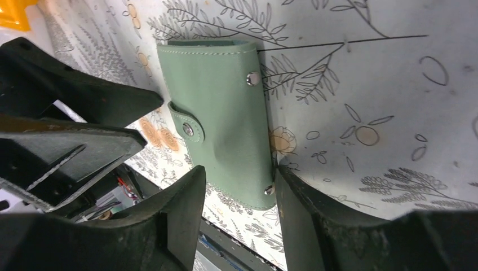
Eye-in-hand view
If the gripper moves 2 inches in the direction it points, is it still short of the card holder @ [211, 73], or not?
No
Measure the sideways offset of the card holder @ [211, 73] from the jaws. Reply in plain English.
Estimate: 0.6 inches to the left.
